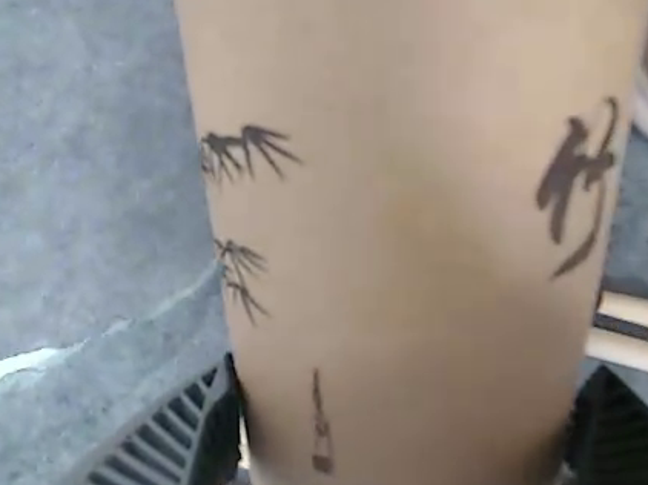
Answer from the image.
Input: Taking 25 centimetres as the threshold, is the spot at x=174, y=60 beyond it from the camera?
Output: Nope.
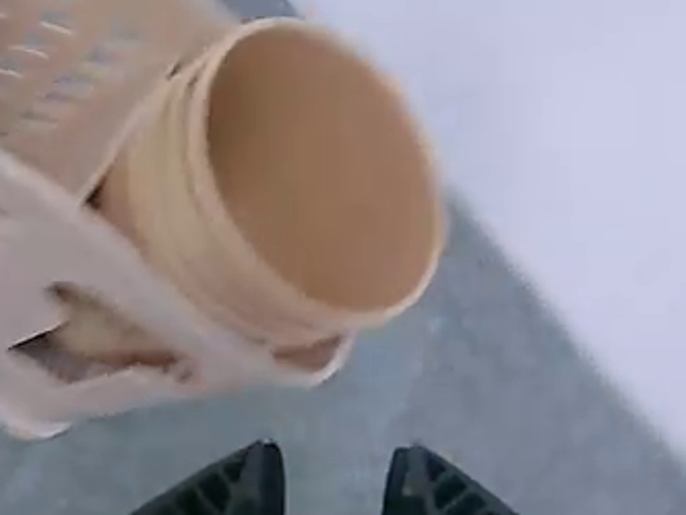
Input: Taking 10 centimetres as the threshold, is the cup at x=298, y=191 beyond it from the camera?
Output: Yep.
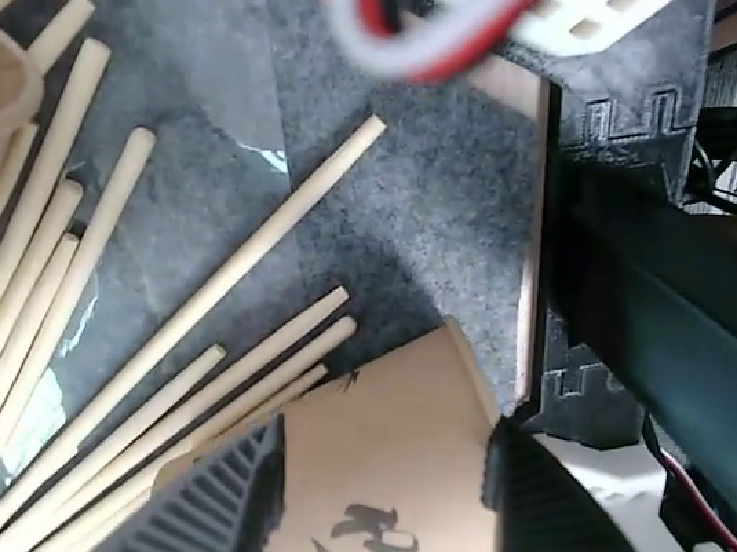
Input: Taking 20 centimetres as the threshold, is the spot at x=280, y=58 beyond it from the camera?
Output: Nope.
